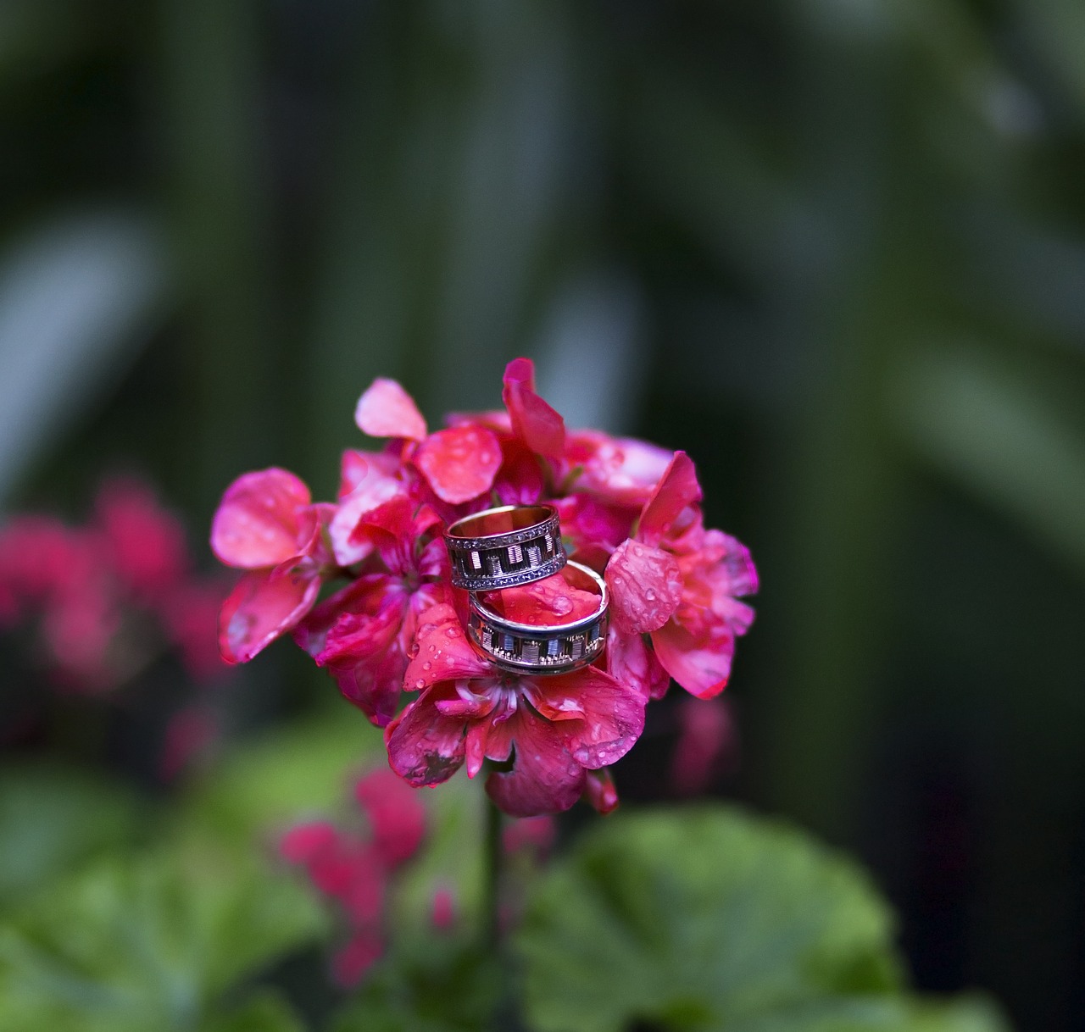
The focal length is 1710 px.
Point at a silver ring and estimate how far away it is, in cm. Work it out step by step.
Location: (543, 639)
Opposite edges: (476, 647), (608, 619)
Span in pixels = sqrt((608 - 476)**2 + (647 - 619)**2) = 135 px
Real span ~ 2.0 cm
Distance = focal length * real span / span in pixels = 1710 * 2.0 / 135 = 25.3 cm
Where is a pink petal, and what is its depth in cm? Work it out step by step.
Location: (361, 643)
Opposite edges: (355, 581), (378, 726)
Span in pixels = sqrt((378 - 355)**2 + (726 - 581)**2) = 147 px
Real span ~ 2.3 cm
Distance = focal length * real span / span in pixels = 1710 * 2.3 / 147 = 26.8 cm
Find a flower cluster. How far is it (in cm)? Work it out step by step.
Location: (429, 615)
Opposite edges: (212, 541), (741, 632)
Span in pixels = sqrt((741 - 212)**2 + (632 - 541)**2) = 537 px
Real span ~ 8.4 cm
Distance = focal length * real span / span in pixels = 1710 * 8.4 / 537 = 26.7 cm
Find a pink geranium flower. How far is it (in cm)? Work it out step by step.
Location: (509, 724)
Opposite edges: (411, 703), (631, 747)
Span in pixels = sqrt((631 - 411)**2 + (747 - 703)**2) = 224 px
Real span ~ 3.3 cm
Distance = focal length * real span / span in pixels = 1710 * 3.3 / 224 = 25.2 cm
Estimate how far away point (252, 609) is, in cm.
28.0
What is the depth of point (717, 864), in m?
0.357
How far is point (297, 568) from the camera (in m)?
0.278
